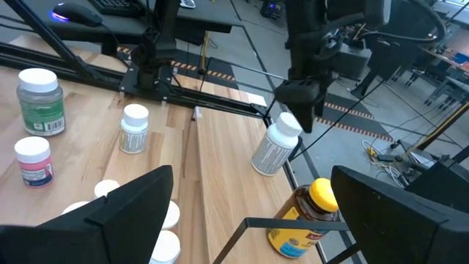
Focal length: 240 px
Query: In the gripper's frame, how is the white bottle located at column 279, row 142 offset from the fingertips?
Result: 8.0cm right, 12.4cm down, 33.4cm forward
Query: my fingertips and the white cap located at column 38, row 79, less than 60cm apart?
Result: yes
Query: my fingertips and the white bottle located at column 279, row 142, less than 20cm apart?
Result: no
